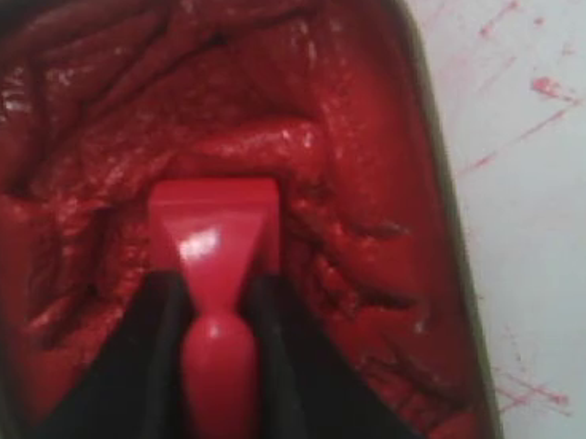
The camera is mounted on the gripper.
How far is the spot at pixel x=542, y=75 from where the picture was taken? about 5.5 in
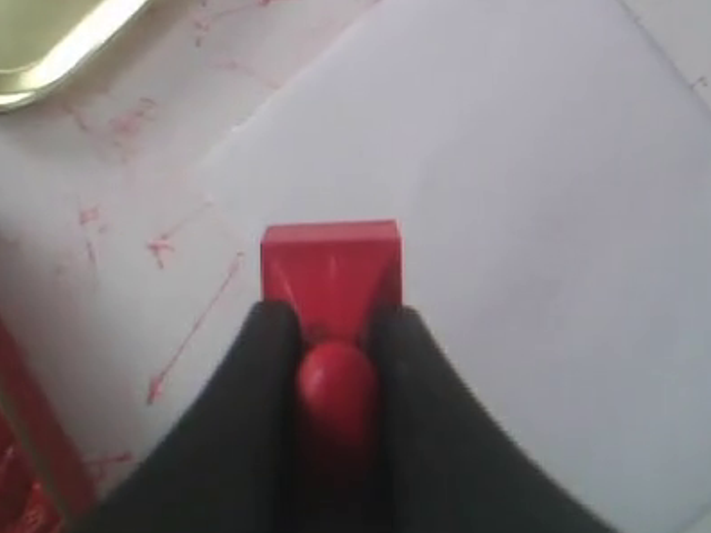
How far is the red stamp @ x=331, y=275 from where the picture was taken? about 4.6 in
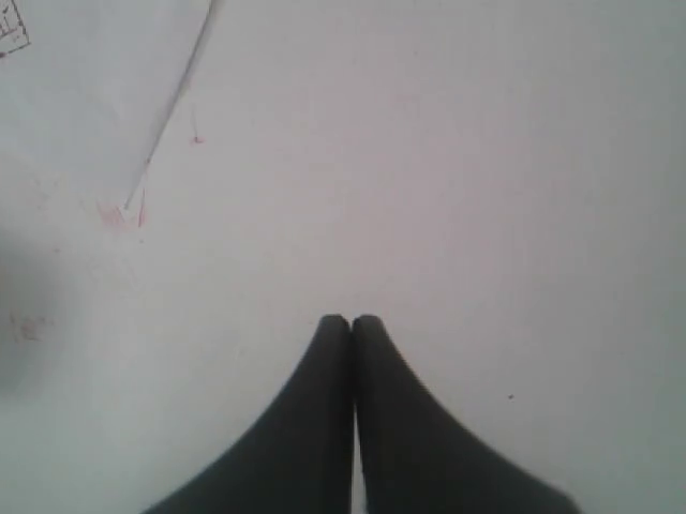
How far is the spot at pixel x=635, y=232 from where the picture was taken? about 8.0 in
